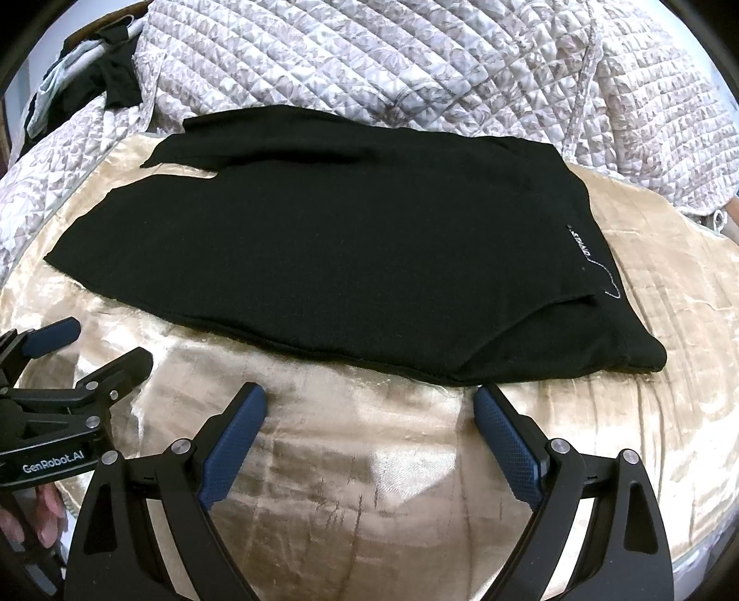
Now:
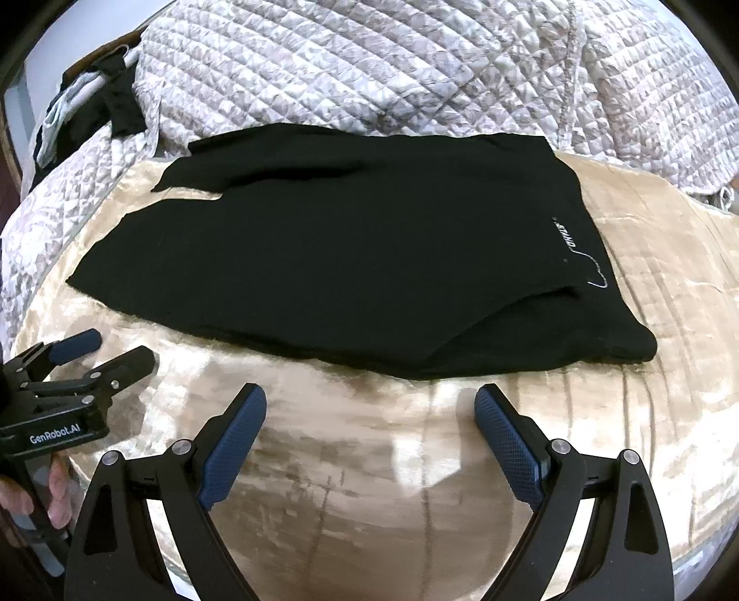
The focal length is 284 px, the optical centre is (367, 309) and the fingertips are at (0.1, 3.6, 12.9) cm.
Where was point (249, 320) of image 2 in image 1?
[253, 311]
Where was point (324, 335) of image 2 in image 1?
[339, 332]
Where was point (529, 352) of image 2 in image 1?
[556, 360]
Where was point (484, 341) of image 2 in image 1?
[515, 346]
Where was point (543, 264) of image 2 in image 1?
[562, 271]
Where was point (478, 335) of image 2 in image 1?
[509, 340]
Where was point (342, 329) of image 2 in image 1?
[360, 326]
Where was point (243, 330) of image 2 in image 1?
[245, 322]
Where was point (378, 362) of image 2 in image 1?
[403, 366]
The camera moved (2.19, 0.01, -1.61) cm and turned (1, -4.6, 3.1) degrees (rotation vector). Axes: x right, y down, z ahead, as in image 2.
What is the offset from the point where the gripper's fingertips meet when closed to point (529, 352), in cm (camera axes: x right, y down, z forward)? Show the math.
Match in image 1: (556, 360)
Lens distortion: too large to triangulate
Estimated depth ≈ 11.6 cm
Right of the camera ≈ 7.5 cm
Down from the camera ≈ 2.0 cm
Offset = (right, down, depth) - fingertips = (7.5, 2.0, 11.6) - (0.1, 3.6, 12.9) = (7.4, -1.6, -1.3) cm
Would the fingertips close on that exact spot? no
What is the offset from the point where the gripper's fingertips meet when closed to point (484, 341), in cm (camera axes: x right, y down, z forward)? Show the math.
Match in image 1: (515, 346)
Lens distortion: too large to triangulate
Estimated depth ≈ 12.4 cm
Right of the camera ≈ 5.5 cm
Down from the camera ≈ 1.5 cm
Offset = (right, down, depth) - fingertips = (5.5, 1.5, 12.4) - (0.1, 3.6, 12.9) = (5.4, -2.1, -0.5) cm
Would the fingertips close on that exact spot? no
